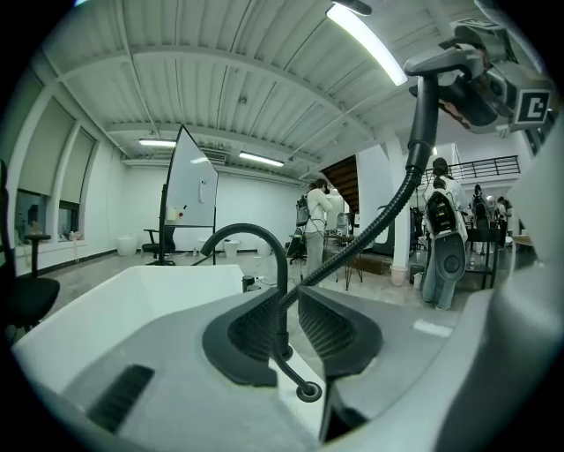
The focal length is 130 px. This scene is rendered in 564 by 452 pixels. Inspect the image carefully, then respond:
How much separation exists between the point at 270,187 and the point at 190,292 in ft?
14.512

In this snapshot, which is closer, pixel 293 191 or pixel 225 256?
pixel 225 256

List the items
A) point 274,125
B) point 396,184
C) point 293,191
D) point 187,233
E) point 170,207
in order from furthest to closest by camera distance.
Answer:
point 293,191 → point 187,233 → point 274,125 → point 396,184 → point 170,207

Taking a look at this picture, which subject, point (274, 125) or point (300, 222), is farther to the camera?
point (274, 125)

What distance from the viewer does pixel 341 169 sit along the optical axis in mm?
3733

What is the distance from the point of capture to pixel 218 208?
3787 mm

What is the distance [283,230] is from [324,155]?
2.849m

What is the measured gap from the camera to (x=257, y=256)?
12.285 ft

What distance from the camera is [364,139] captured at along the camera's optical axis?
2364 millimetres

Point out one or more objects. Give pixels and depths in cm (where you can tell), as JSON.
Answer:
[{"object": "faucet", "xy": [249, 229], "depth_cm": 31.3}, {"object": "hose", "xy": [378, 222]}, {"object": "small black ring", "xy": [309, 390]}]

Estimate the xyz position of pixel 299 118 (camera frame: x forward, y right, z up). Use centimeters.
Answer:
(217.9, 24.8, 202.9)

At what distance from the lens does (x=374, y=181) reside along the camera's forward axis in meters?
2.643

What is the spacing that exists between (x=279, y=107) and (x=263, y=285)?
2.953 metres

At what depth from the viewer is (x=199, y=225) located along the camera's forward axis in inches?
57.27

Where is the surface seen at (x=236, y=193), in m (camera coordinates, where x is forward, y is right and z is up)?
(4.048, -1.584, 0.957)

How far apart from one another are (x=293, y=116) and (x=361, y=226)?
2.689m

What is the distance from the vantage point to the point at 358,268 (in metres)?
2.494

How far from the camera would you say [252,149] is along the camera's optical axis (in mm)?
3248
